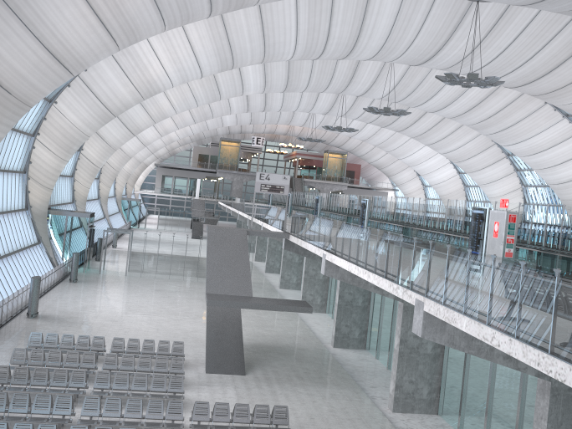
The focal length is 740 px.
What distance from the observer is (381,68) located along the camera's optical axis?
63.3 m

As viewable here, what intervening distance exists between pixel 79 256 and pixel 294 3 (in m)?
20.3

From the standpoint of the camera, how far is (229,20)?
142ft

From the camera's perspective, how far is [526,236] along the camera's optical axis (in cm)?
2344

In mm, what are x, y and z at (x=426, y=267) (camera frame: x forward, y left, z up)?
(13957, -2655, -998)

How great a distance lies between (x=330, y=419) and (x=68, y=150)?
100ft

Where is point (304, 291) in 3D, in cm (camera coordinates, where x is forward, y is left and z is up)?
(4409, -113, -456)

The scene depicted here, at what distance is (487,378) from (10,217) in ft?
97.9

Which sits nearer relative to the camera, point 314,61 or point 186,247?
point 186,247

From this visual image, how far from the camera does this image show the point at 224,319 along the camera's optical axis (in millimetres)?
30727

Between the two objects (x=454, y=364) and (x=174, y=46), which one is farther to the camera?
(x=174, y=46)

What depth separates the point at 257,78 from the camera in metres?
64.1

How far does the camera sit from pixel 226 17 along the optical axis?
42.9 m

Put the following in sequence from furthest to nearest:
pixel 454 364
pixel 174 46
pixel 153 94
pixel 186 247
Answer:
pixel 186 247
pixel 153 94
pixel 174 46
pixel 454 364

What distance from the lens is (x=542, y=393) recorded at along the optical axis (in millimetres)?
14626

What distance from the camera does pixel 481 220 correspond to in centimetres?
2032

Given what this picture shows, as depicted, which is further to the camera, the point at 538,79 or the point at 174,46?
the point at 538,79

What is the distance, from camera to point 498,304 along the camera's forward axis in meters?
10.6

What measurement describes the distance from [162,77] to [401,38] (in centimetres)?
1533

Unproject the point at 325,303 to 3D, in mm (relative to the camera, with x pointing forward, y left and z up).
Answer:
(44311, -2382, -5281)

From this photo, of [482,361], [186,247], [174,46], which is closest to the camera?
[482,361]

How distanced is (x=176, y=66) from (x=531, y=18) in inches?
861

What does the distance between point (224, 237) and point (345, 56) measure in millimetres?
23699
